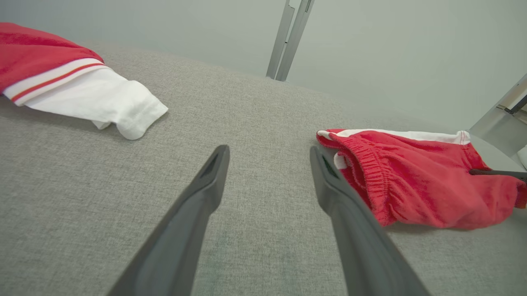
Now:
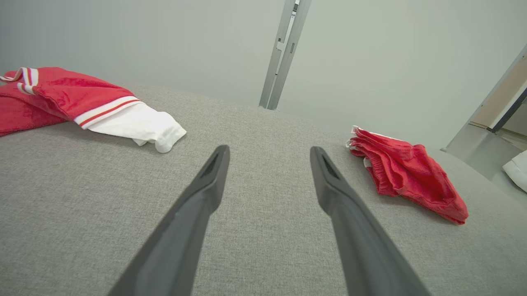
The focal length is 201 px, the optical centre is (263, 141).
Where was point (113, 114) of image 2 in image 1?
[63, 83]
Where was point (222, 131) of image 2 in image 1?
[218, 108]
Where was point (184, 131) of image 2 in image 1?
[165, 108]
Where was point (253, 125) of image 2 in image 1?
[259, 101]
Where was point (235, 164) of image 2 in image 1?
[233, 156]
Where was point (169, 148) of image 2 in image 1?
[140, 133]
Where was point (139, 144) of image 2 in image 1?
[99, 126]
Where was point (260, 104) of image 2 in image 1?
[268, 73]
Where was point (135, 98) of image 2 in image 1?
[97, 62]
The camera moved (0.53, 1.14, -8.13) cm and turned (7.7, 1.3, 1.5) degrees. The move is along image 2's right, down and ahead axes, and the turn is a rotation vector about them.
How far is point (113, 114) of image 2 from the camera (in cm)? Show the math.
In image 1: (63, 83)
Lens distortion: too large to triangulate
Depth by eye ~ 26.3 cm
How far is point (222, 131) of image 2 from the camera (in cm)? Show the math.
In image 1: (218, 108)
Lens distortion: small
Without the rotation = (218, 108) rotated by (-7.7, -1.3, -1.5) degrees = (213, 136)
Parallax in x = 213 - 222 = -9 px, too small to triangulate
Depth by eye ~ 33.9 cm
